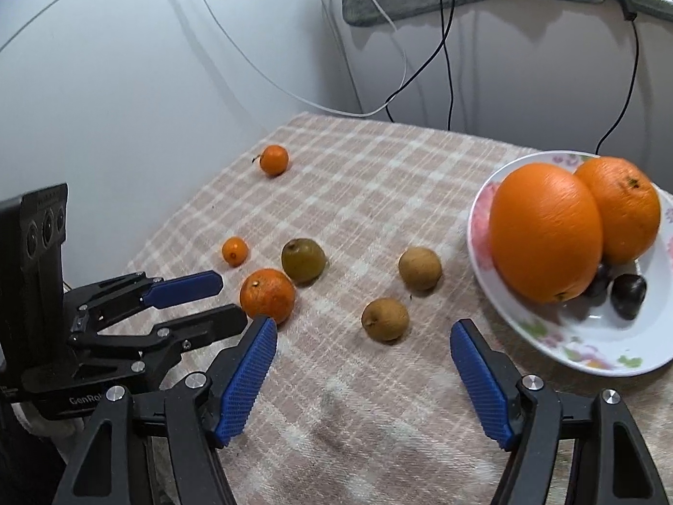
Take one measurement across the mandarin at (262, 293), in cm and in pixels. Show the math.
Physical size ≈ 3.8 cm
Endpoints: (240, 287), (295, 302)
Apparent size = √((295 − 240)² + (302 − 287)²) = 57 px
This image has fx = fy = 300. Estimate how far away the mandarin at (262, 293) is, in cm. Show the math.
Distance from the camera = focal length × physical size ÷ apparent size = 300 × 3.8 ÷ 57 = 20.0 cm
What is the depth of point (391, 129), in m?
0.343
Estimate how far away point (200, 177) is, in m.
0.394
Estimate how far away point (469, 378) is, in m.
0.092
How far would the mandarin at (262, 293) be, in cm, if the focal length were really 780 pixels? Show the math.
Distance from the camera = focal length × physical size ÷ apparent size = 780 × 3.8 ÷ 57 = 52.0 cm
